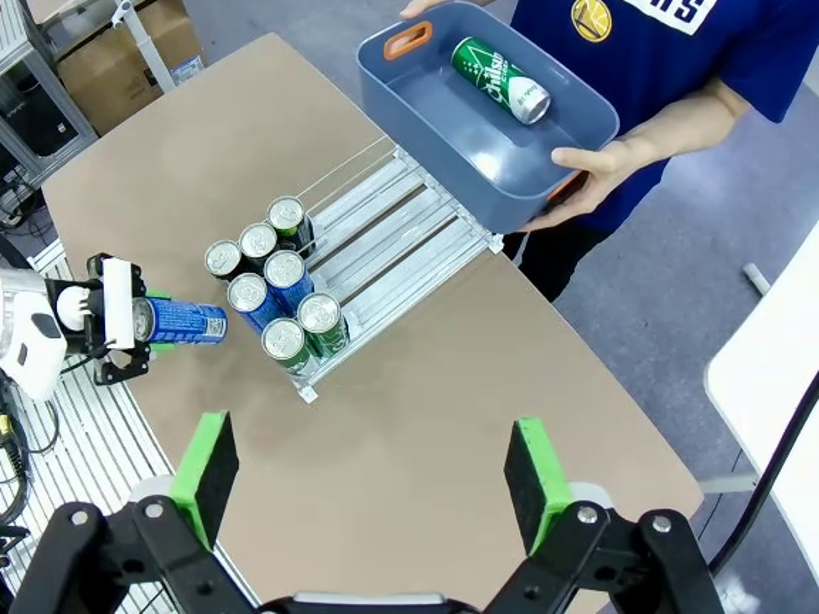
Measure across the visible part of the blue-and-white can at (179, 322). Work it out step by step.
True size ≈ 4.8 cm
Edge pixels: (178, 343), (180, 302)
Size in pixels = √((180 − 178)² + (343 − 302)²) = 41 px
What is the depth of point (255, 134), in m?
0.90
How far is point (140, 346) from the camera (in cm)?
50.8
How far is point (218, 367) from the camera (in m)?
0.74
